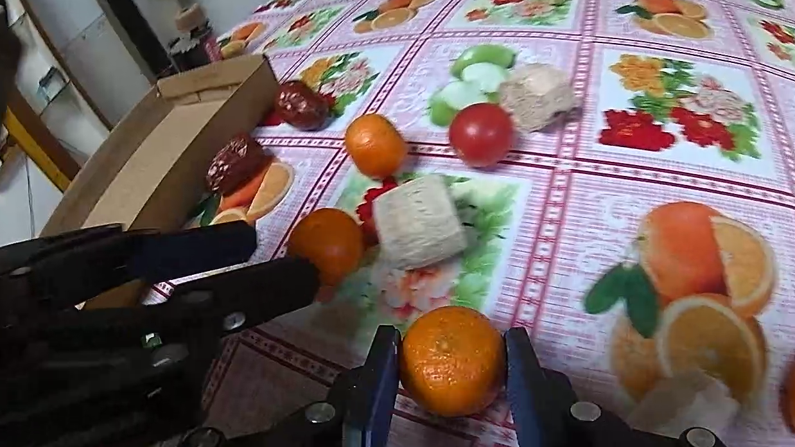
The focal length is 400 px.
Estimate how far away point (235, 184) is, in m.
0.223
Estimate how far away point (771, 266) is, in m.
0.123
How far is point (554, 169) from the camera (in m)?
0.178
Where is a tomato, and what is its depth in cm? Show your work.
Position in the image: (483, 128)
Edges: (459, 156), (505, 110)
Apparent span = sqrt((505 - 459)**2 + (156 - 110)**2) = 65 px
Actual span ~ 3.0 cm
Depth = focal length * actual span / apparent span = 400 * 3.0 / 65 = 18.5 cm
